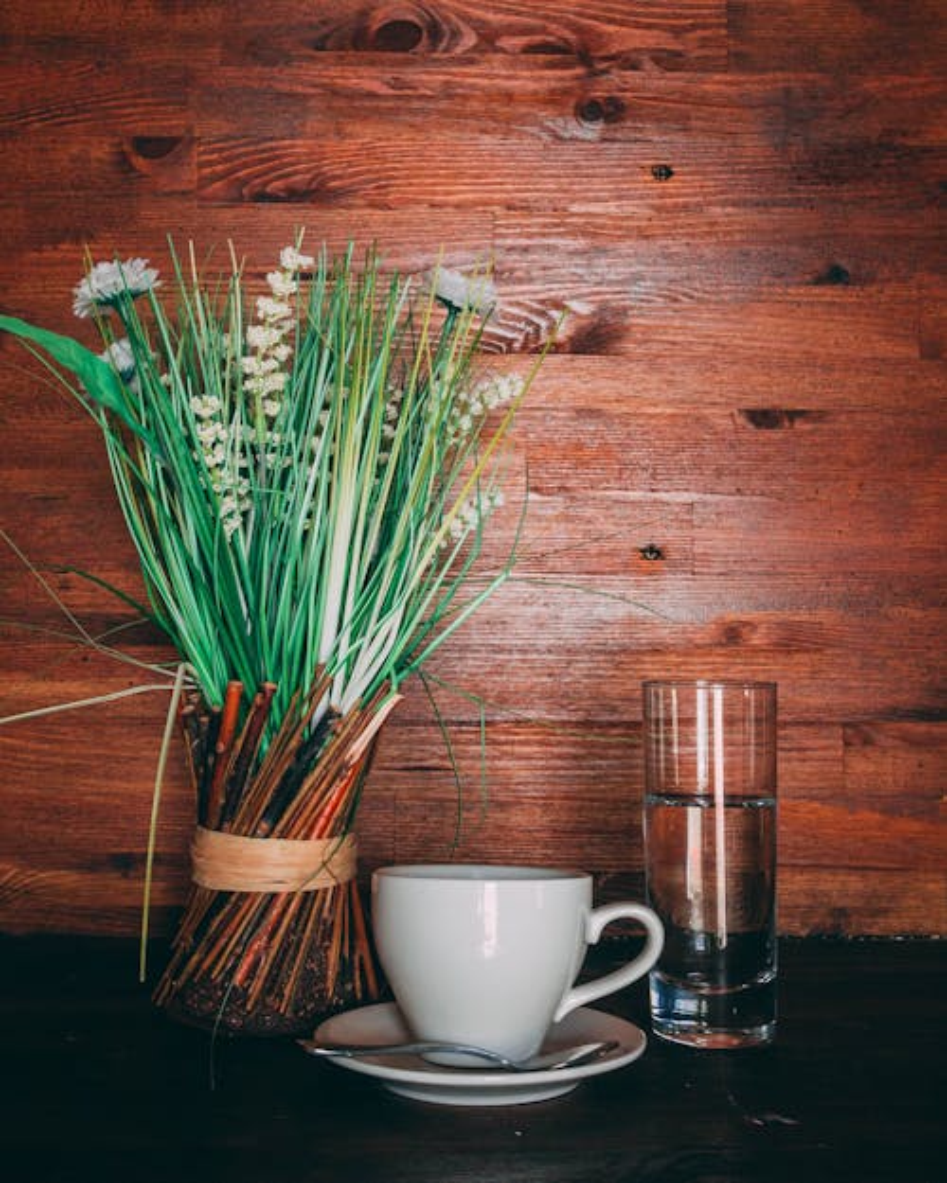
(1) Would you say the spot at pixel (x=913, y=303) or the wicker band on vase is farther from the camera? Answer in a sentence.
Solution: That would be the spot at pixel (x=913, y=303).
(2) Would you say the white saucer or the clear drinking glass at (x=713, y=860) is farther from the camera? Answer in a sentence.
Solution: That would be the clear drinking glass.
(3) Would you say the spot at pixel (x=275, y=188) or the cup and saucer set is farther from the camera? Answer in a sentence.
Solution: That would be the spot at pixel (x=275, y=188).
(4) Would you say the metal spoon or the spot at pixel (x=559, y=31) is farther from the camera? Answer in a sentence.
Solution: That would be the spot at pixel (x=559, y=31).
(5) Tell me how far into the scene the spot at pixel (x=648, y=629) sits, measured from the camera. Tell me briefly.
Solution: Looks like 106.2 cm.
